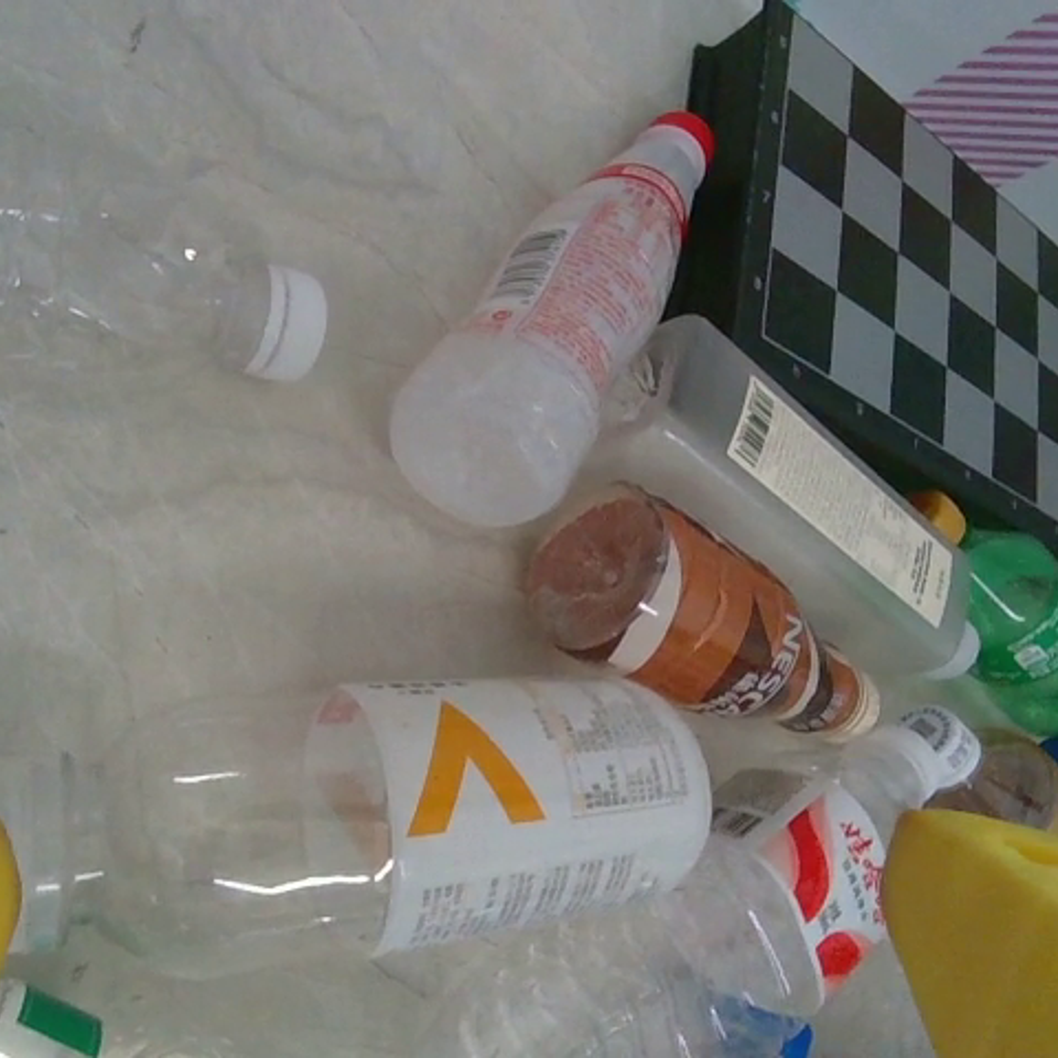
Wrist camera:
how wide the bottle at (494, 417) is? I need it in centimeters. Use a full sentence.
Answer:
To grasp the bottle at (494, 417), the gripper must open about 5.0 centimeters.
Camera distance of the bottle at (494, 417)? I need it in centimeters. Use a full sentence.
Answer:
Along the camera's viewing axis, the bottle at (494, 417) is 23.1 centimeters out.
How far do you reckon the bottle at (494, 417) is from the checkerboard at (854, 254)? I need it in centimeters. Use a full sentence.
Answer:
A straight line from the bottle at (494, 417) to the checkerboard at (854, 254) would be 22.6 centimeters long.
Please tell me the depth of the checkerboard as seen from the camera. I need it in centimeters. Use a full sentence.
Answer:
The camera is separated from the checkerboard by 36.4 centimeters.
